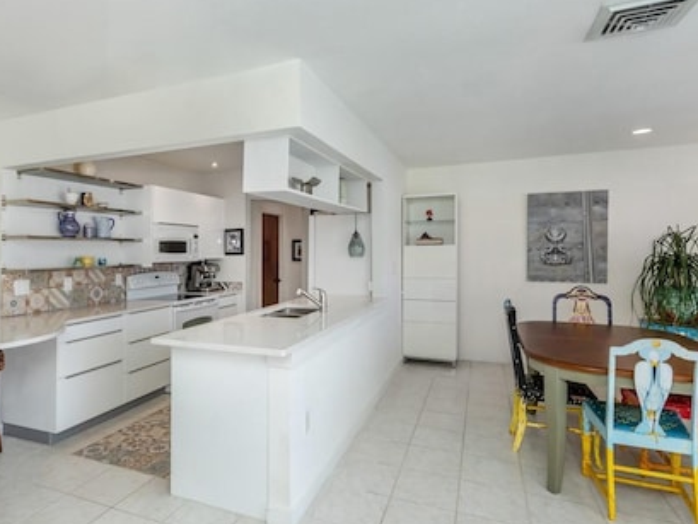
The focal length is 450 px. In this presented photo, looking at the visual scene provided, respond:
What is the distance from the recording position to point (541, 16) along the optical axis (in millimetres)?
2288

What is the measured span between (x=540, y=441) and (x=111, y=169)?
4.50 m

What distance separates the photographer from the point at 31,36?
2.07m

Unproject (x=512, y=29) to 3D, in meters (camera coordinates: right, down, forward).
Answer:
(0.75, -1.11, 2.39)

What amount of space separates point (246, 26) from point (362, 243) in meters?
2.66

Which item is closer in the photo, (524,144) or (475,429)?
(475,429)

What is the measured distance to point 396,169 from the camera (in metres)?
5.25

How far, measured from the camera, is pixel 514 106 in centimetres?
361

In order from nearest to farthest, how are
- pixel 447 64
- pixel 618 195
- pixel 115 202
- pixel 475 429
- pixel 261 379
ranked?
1. pixel 261 379
2. pixel 447 64
3. pixel 475 429
4. pixel 115 202
5. pixel 618 195

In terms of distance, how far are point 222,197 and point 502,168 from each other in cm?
338

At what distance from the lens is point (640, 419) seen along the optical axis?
2.58 metres

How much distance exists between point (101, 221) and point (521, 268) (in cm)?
460

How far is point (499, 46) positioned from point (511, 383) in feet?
11.0

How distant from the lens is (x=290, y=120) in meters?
2.51

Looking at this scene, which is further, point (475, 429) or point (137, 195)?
point (137, 195)

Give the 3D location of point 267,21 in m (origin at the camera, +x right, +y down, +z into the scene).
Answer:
(-0.40, -1.10, 2.09)

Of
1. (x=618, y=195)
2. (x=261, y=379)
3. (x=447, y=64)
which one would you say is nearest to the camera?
(x=261, y=379)

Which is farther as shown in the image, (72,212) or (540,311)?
(540,311)

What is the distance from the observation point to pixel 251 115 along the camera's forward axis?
102 inches

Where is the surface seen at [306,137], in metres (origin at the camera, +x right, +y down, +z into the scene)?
(-0.29, -0.76, 2.78)

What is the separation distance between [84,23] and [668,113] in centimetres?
418

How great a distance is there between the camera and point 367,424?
348 cm

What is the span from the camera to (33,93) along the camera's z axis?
2.73 m
